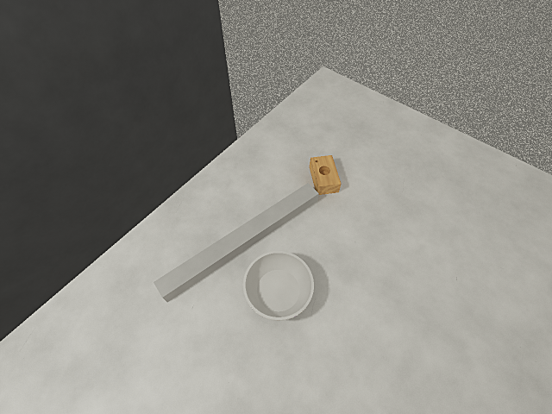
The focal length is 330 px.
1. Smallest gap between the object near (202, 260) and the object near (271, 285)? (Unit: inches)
Around 1.4 inches
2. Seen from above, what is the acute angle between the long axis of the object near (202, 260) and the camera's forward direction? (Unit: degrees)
Around 52°
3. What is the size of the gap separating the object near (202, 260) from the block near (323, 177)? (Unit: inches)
Around 0.3 inches
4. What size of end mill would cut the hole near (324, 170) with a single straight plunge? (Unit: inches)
Around 0.8 inches
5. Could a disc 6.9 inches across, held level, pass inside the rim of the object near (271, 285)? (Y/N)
N
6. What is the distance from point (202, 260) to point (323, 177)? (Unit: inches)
Around 9.2 inches
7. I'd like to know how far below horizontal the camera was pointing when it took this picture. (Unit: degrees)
Around 58°
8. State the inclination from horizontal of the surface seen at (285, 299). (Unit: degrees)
Around 0°
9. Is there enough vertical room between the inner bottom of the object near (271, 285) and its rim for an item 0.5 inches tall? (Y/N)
Y
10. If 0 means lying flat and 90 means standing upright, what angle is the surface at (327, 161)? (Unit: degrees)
Around 1°
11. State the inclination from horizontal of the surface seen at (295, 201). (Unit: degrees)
Around 1°
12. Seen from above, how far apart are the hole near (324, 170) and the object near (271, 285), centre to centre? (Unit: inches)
Around 8.3 inches
